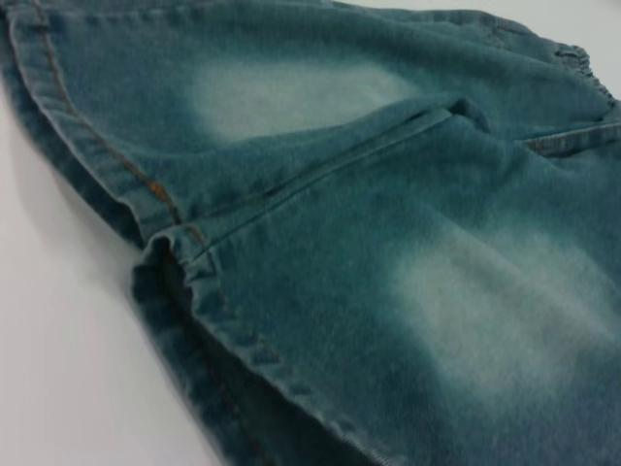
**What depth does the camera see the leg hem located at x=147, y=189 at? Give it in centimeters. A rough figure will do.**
23

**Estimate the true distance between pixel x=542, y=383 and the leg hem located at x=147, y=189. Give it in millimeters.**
199

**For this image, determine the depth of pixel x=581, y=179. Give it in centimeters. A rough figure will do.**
40

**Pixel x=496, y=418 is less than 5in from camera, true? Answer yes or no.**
no

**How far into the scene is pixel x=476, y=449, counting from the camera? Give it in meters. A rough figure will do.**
0.24

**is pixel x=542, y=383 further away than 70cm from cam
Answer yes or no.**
no

